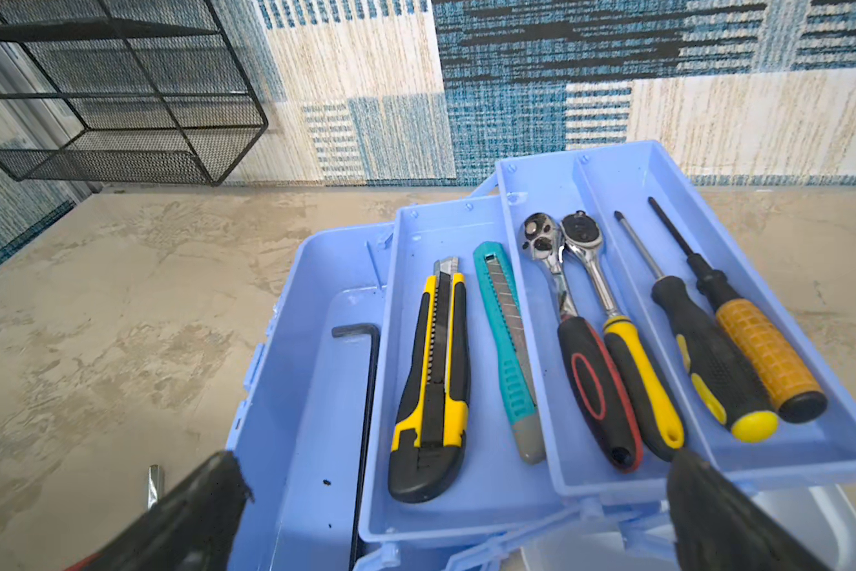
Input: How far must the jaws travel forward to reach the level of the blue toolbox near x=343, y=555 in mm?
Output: about 98 mm
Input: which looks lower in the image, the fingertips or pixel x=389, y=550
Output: pixel x=389, y=550
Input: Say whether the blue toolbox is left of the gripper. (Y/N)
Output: Y
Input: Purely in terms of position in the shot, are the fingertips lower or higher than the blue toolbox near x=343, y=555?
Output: higher
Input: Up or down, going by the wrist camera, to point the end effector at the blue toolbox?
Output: down
